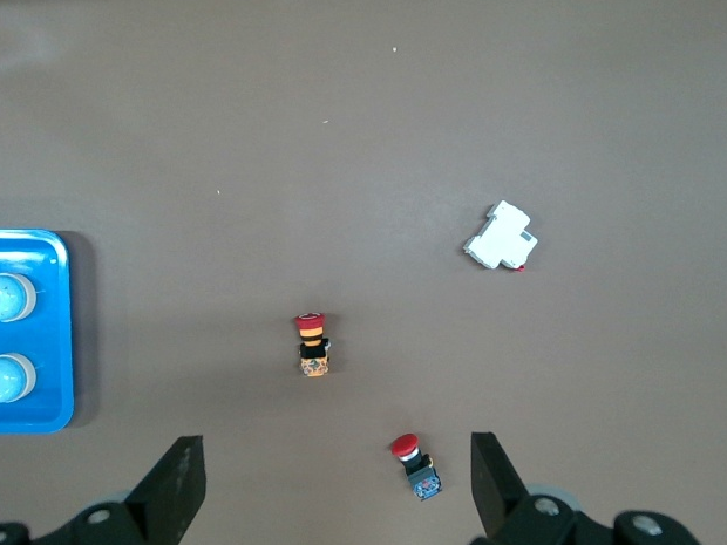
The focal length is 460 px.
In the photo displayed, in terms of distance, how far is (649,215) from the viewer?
587mm

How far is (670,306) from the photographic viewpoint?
1.941ft

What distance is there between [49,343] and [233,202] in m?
0.314

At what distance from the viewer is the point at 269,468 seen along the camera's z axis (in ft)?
2.006

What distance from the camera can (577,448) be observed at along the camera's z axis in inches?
23.72

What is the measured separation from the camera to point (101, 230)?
60.1cm

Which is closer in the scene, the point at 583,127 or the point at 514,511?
the point at 514,511

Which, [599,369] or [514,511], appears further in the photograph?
[599,369]

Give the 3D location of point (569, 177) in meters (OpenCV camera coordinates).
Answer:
(0.268, -0.124, 0.588)

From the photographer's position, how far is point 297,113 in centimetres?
59.0

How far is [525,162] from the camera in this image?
58.8 cm

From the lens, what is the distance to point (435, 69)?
585mm

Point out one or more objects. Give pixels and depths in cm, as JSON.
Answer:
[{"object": "tray", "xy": [62, 333], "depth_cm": 57.6}]

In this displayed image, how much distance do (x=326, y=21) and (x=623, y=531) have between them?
62.7cm

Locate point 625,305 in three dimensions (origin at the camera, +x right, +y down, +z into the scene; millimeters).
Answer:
(347, 44, 593)

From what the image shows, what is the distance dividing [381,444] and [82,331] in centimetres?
43.0

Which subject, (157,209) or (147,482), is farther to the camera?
(157,209)

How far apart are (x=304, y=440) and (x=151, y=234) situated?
1.118 ft
